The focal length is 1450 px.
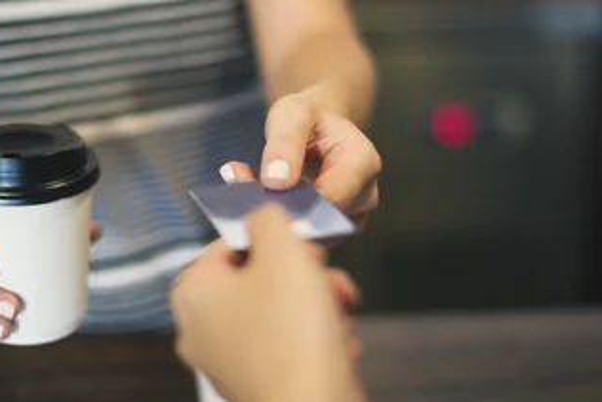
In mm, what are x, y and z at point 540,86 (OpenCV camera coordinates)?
(326, -156, 1991)

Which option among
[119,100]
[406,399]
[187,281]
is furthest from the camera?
[119,100]

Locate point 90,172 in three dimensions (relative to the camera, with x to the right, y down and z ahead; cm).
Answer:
(-12, -2, 84)

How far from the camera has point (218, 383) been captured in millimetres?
652

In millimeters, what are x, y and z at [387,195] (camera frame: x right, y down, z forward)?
(120, -8, 2010)

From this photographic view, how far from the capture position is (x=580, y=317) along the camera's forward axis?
115cm

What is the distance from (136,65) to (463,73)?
0.82 metres

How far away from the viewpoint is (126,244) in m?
1.24

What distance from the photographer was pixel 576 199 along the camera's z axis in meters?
2.05

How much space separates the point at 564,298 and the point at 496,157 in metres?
0.26

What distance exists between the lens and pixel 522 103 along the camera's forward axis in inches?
78.6

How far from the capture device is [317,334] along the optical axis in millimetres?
599

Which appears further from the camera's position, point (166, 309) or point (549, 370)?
point (166, 309)

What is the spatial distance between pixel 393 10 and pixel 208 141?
27.9 inches

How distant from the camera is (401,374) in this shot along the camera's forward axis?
108cm

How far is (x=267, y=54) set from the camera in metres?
1.21

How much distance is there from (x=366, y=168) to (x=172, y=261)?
429 mm

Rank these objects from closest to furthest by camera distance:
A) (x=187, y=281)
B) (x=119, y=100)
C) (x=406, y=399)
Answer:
(x=187, y=281)
(x=406, y=399)
(x=119, y=100)

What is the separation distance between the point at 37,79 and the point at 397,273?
96 centimetres

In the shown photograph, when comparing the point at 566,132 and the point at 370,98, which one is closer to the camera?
the point at 370,98

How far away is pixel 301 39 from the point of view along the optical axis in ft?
3.86

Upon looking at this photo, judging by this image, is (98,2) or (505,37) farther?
(505,37)

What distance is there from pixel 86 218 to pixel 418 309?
129 cm
